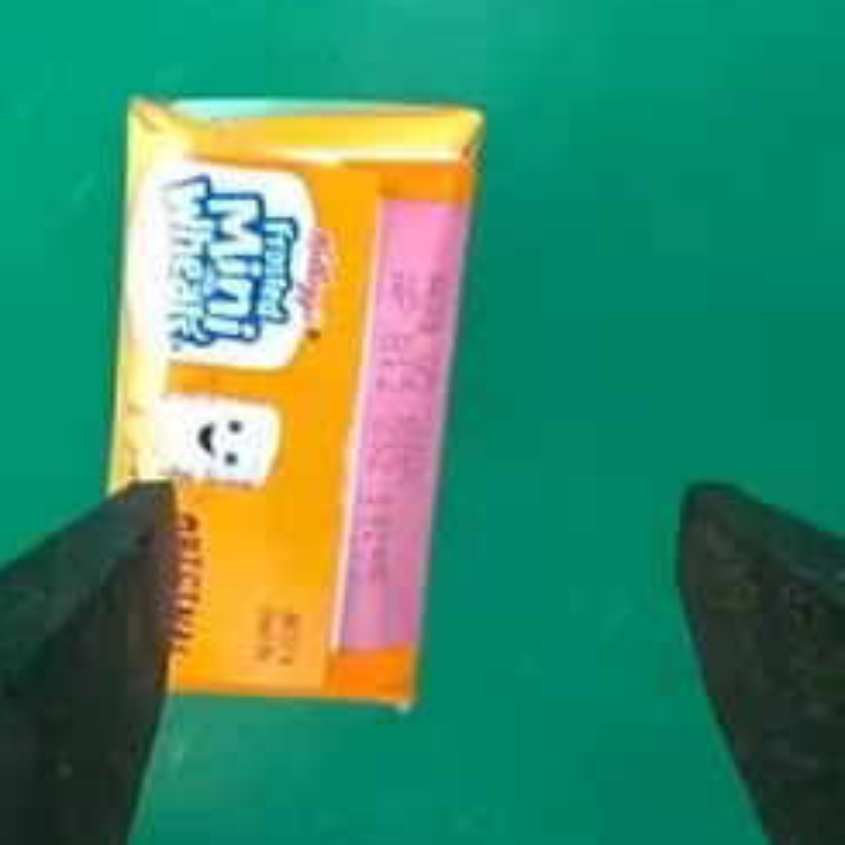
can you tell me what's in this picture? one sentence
a small orange kellogg's frosted mini wheats box sits on a plain green surface, with two dark gripper fingers at the bottom edges.
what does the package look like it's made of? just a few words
thin printed cardboard
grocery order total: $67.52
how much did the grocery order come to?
the grocery order came to $67.52.
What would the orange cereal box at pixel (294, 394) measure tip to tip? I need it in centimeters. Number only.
7.1
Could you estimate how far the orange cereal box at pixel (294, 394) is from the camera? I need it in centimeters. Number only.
13.0
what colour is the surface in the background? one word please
green
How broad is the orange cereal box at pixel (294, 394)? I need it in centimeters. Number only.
3.8
